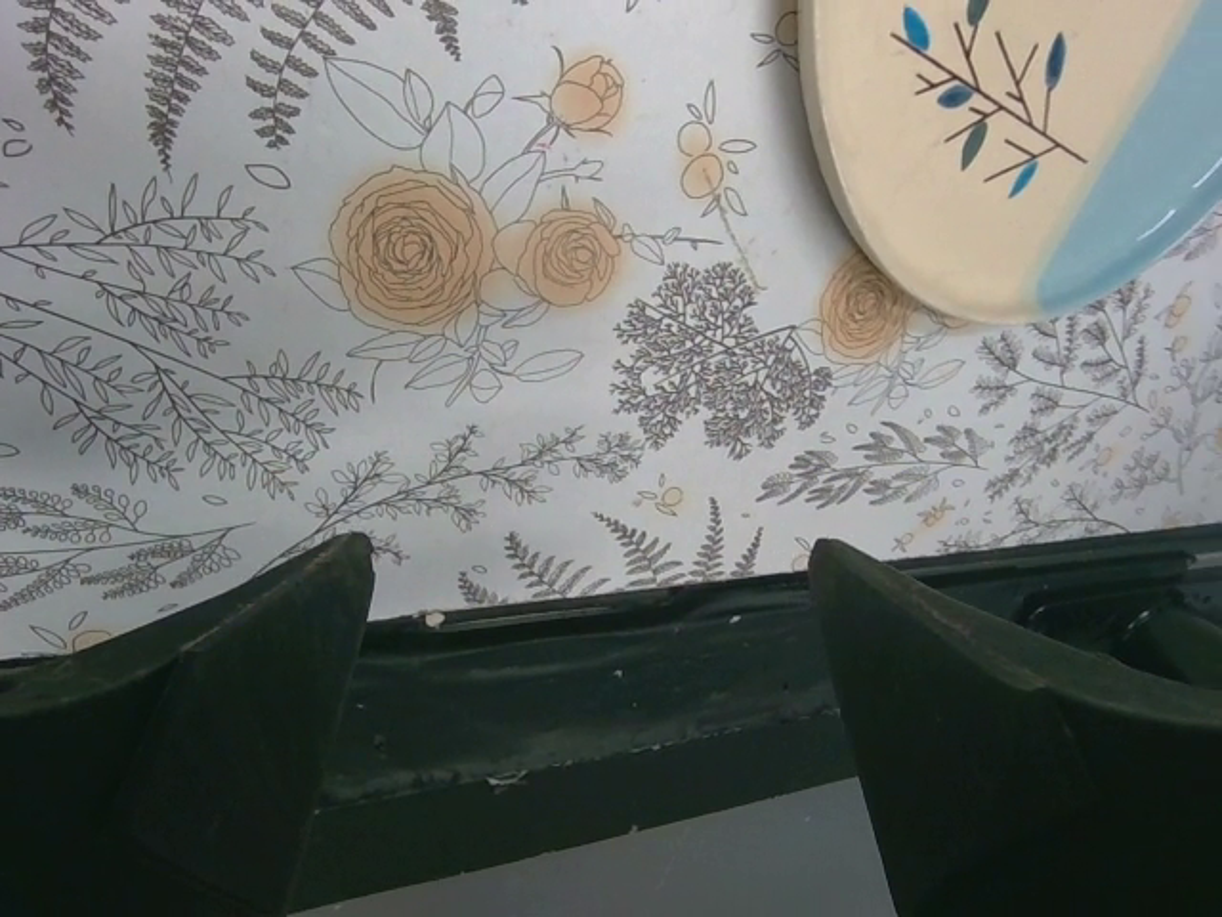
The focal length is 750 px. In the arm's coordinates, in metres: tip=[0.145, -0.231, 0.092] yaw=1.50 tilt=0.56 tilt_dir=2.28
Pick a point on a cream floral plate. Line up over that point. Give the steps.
Cream floral plate: at (1020, 151)
Going straight down, the gripper lands at: (481, 409)
Error right in the picture ≈ 0.169 m
Error up in the picture ≈ 0.064 m
Picture right, in the arm's axes = (cos(yaw), sin(yaw)) = (cos(1.50), sin(1.50)) = (0.071, 0.997)
Picture up, in the arm's axes = (-sin(yaw), cos(yaw)) = (-0.997, 0.071)
Move = error right × picture right + error up × picture up = 0.169 × (0.071, 0.997) + 0.064 × (-0.997, 0.071) = (-0.052, 0.173) m
New position = tip + move = (0.145, -0.231) + (-0.052, 0.173) = (0.093, -0.058) m
Length of the move = √((-0.052)² + 0.173²) = 0.181 m
Lined up to begin with (within 0.02 m)? 0.181 ≥ 0.02, so no
